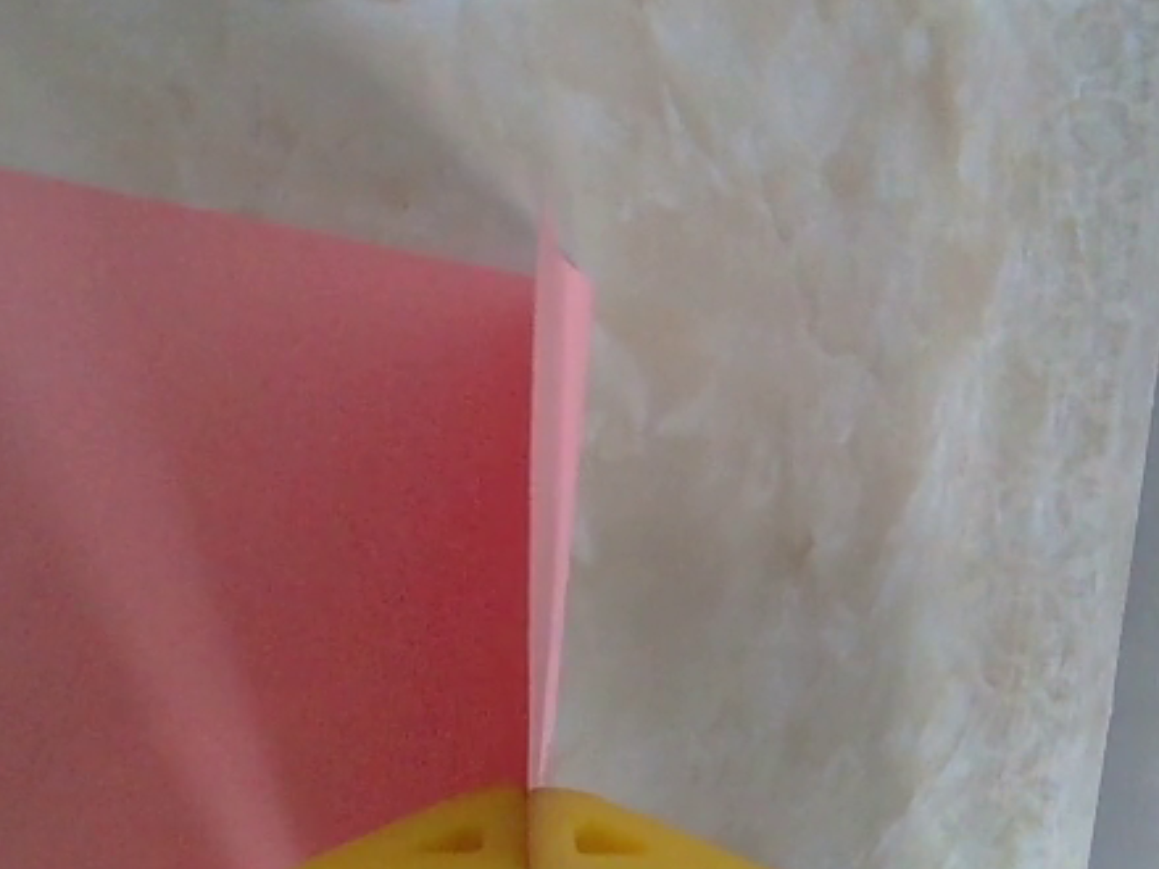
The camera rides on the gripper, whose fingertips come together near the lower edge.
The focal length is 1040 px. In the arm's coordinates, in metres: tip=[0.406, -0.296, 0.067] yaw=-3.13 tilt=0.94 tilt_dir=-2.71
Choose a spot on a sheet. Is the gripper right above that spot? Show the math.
Sheet: pixel (222, 617)
Going straight down, the gripper lands at: (222, 722)
Gap right in the picture ~ 0.001 m
Gap up in the picture ~ 0.012 m
Picture right, in the arm's axes = (cos(yaw), sin(yaw)) = (cos(-3.13), sin(-3.13)) = (-1.000, -0.012)
Picture up, in the arm's axes = (-sin(yaw), cos(yaw)) = (0.012, -1.000)
Move = gap right * picture right + gap up * picture up = 0.001 * (-1.000, -0.012) + 0.012 * (0.012, -1.000) = (-0.001, -0.012) m
Target = tip + move = (0.406, -0.296) + (-0.001, -0.012) = (0.405, -0.308) m
Distance to move = sqrt((-0.001)**2 + (-0.012)**2) = 0.012 m
Lined up (within 0.02 m)? 0.012 < 0.02, so yes
